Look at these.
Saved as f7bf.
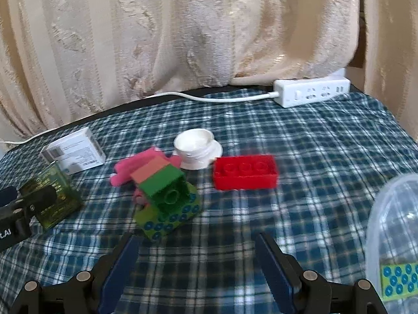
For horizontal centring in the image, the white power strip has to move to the left.
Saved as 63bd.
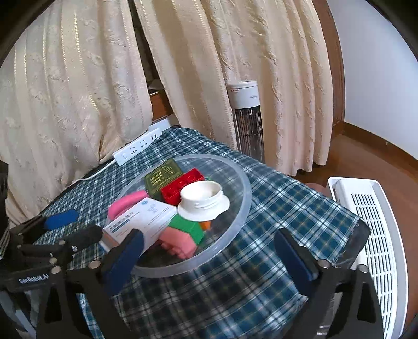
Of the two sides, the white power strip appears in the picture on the left.
